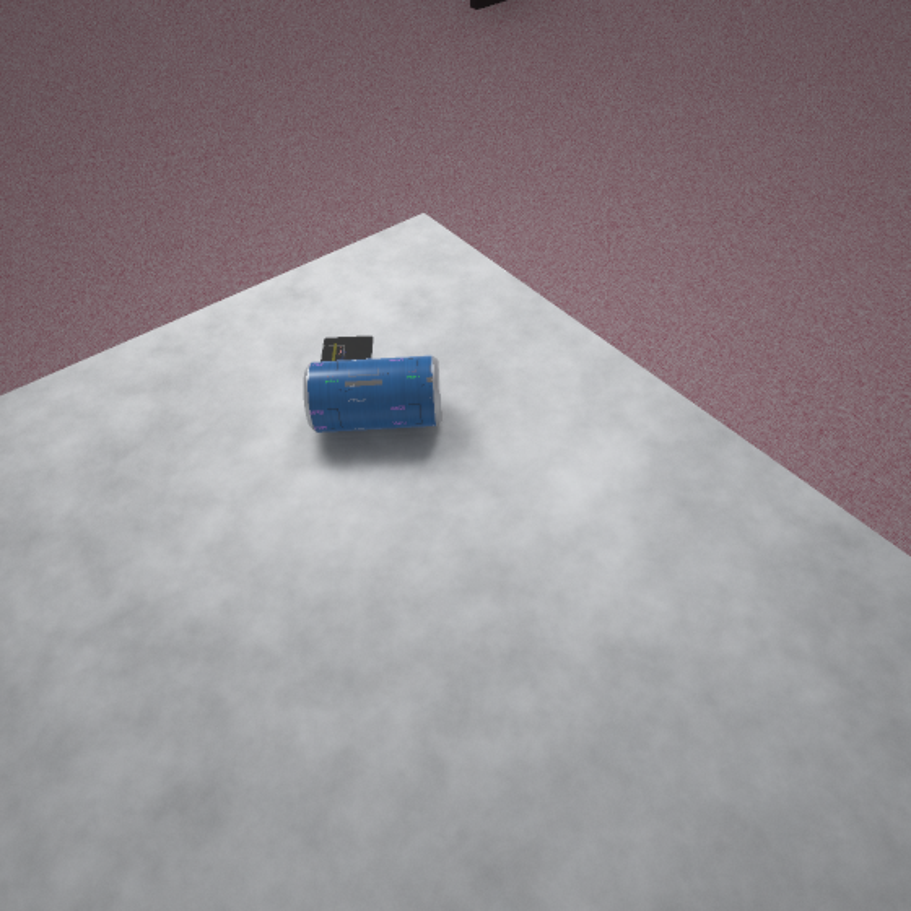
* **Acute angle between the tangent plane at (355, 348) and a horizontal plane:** 0 deg
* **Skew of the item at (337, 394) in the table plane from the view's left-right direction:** 2 deg
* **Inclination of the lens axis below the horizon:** 50 deg
